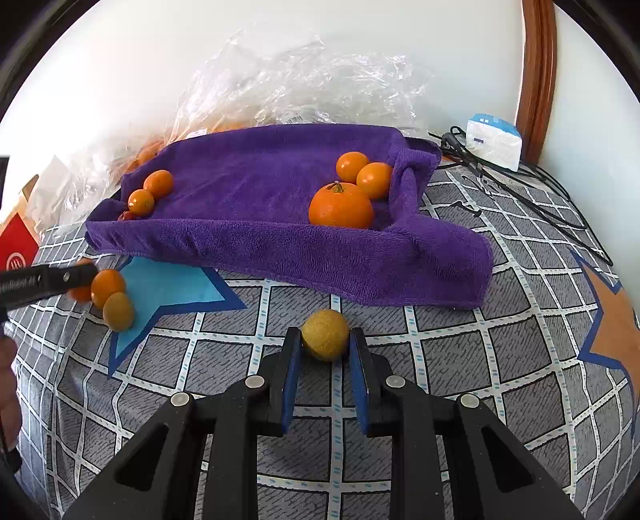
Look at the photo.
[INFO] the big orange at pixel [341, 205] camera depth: 14.4 centimeters
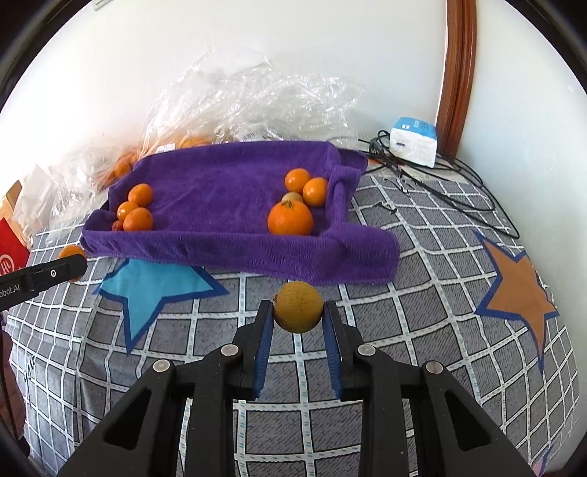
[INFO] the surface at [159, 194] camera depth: 28.6 centimeters
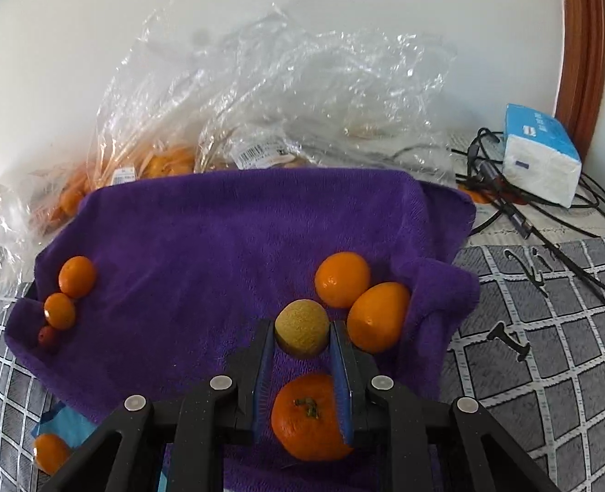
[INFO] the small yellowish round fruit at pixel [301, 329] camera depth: 10.3 centimeters
